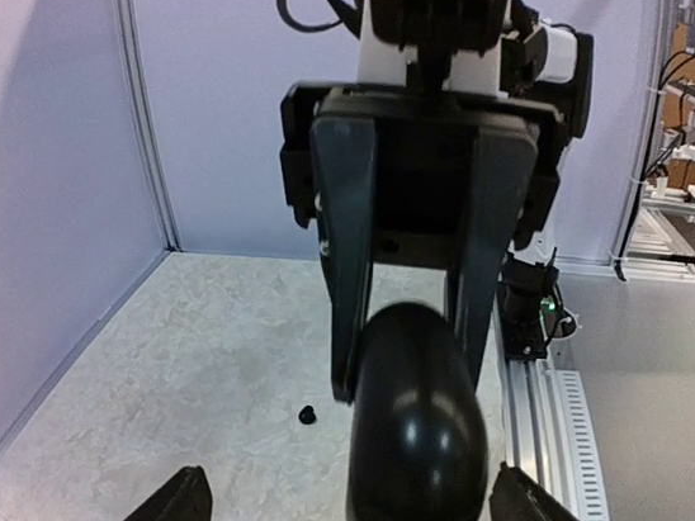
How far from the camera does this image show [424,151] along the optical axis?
134 mm

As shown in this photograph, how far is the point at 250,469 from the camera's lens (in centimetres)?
48.1

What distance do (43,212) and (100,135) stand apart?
21.1 centimetres

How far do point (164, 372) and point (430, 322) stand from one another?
0.643m

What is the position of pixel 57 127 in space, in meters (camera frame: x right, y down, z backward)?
(-0.508, -0.237, -0.619)

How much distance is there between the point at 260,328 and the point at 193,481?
642 mm

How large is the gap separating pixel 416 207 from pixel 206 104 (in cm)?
79.5

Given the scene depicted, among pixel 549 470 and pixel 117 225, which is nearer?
pixel 549 470

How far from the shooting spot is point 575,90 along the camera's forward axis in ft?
1.313

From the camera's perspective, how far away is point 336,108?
0.129 meters

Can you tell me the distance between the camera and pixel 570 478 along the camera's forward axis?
1.416 ft

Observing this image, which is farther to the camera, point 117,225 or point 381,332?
point 117,225

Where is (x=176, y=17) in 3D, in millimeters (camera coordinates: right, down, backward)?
(-341, -489, -727)

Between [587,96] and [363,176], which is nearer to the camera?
[363,176]

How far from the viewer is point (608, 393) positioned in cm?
53.5

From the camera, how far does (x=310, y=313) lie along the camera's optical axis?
0.740 meters

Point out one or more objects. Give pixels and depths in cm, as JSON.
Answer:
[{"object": "case", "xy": [416, 444], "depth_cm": 5.9}, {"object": "black earbud", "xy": [308, 415], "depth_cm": 54.5}]

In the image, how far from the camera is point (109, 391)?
59.1 cm
